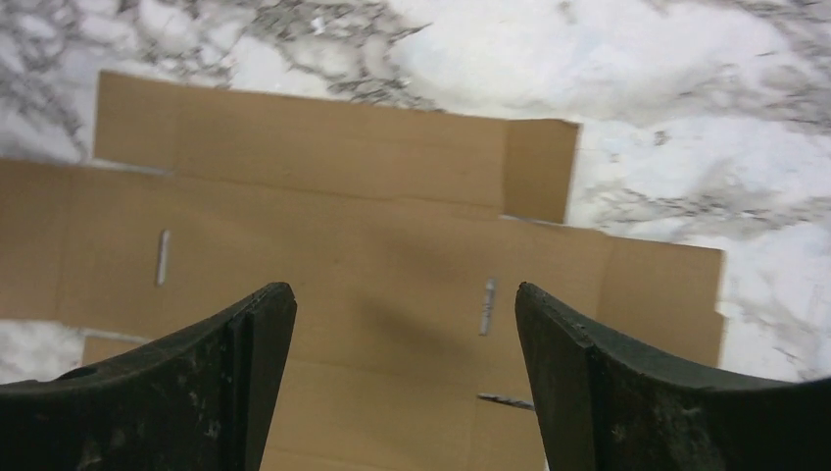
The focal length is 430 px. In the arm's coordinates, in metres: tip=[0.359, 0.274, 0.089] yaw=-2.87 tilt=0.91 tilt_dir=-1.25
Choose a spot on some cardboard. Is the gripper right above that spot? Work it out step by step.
Cardboard: at (341, 198)
Going straight down, the gripper lands at: (417, 279)
Offset right in the image: about -0.039 m
Offset up in the image: about 0.042 m
Image right, in the arm's axes = (cos(yaw), sin(yaw)) = (cos(-2.87), sin(-2.87)) = (-0.963, -0.268)
Image up, in the arm's axes = (-sin(yaw), cos(yaw)) = (0.268, -0.963)
Move = offset right * image right + offset up * image up = -0.039 * (-0.963, -0.268) + 0.042 * (0.268, -0.963) = (0.049, -0.030) m
New position = tip + move = (0.359, 0.274) + (0.049, -0.030) = (0.408, 0.244) m
Distance to move = sqrt(0.049^2 + (-0.030)^2) = 0.057 m
Lined up (within 0.02 m)? 0.057 >= 0.02, so no
